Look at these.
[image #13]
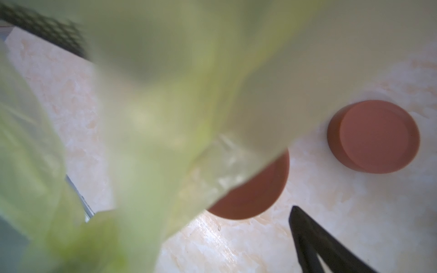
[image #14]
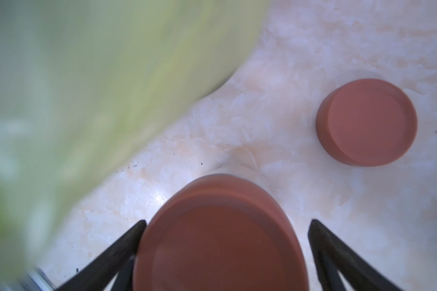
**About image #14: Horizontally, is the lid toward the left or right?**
Right.

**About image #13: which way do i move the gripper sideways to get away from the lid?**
Left.

